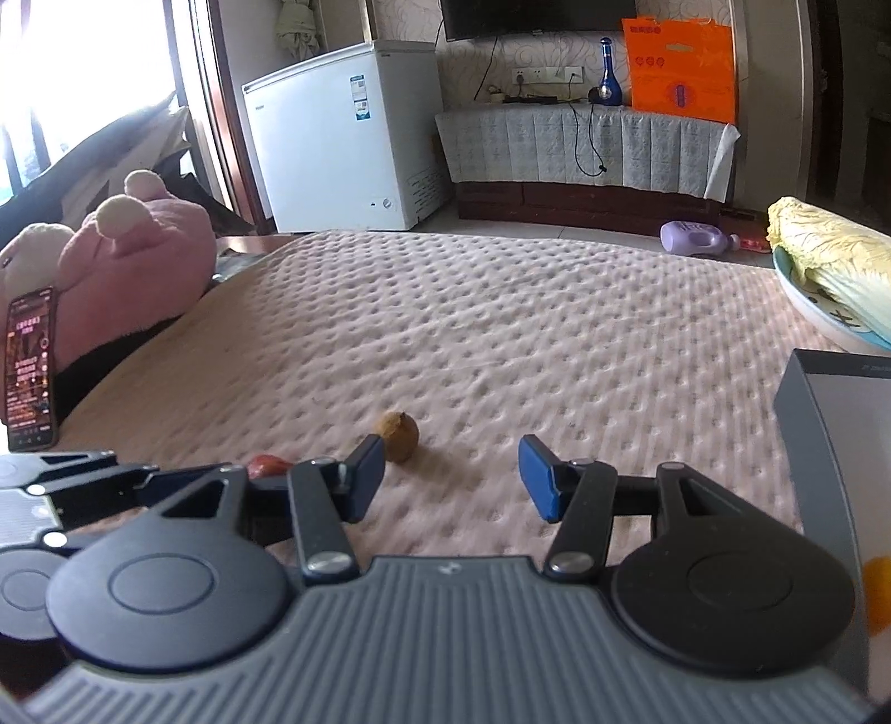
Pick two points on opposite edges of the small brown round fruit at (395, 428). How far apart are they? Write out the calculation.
Actual size ≈ 2.7 cm
Edge pixels: (388, 411), (408, 458)
Size in pixels = sqrt((408 - 388)^2 + (458 - 411)^2) = 51 px
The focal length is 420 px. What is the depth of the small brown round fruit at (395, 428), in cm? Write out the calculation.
Depth = focal length * actual size / size in pixels = 420 * 2.7 / 51 = 22.2 cm
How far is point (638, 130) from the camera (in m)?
1.268
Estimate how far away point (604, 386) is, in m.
0.238
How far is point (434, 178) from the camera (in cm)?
186.3
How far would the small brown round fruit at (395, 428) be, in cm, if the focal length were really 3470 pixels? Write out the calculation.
Depth = focal length * actual size / size in pixels = 3470 * 2.7 / 51 = 183.7 cm
